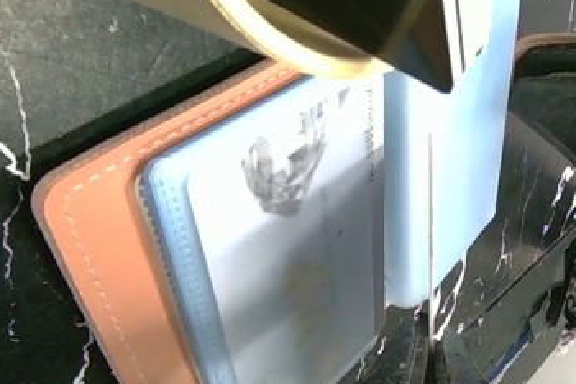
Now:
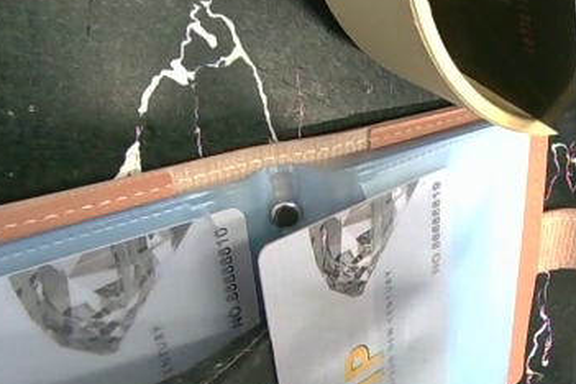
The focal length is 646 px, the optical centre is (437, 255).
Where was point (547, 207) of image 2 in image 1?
hidden
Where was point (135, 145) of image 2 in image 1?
out of view
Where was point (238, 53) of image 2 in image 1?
out of view
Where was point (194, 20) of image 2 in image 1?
out of view
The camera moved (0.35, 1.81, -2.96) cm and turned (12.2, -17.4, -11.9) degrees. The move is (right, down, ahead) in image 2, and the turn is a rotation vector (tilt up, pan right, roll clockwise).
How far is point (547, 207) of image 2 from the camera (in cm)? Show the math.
In image 1: hidden, so can't triangulate
Estimated depth ≈ 19.9 cm
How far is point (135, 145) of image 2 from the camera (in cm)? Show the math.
In image 1: out of view, so can't triangulate
Estimated depth ≈ 12.0 cm
